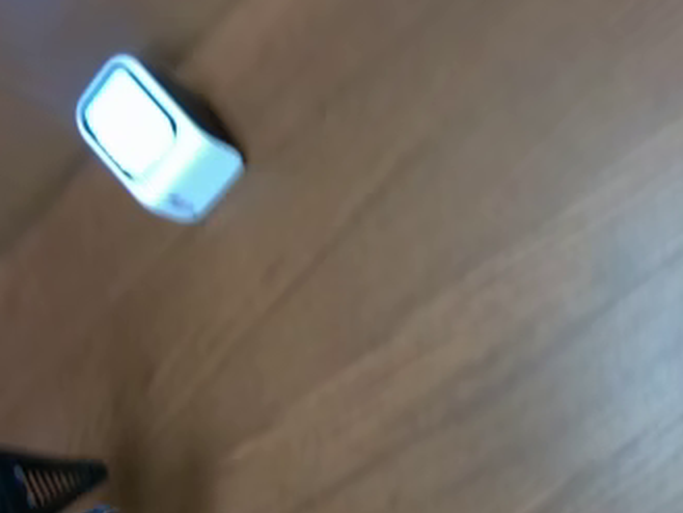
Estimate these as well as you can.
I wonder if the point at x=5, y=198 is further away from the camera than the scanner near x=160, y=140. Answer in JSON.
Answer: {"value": true}
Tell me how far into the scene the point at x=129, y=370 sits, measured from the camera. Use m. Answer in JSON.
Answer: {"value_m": 0.711}
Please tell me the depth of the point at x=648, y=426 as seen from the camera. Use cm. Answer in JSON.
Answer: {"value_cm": 41.2}
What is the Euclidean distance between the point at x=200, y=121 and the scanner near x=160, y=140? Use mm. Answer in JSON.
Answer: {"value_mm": 38}
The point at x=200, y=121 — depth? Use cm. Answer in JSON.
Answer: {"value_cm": 63.2}
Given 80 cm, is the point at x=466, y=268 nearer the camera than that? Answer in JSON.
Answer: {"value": true}
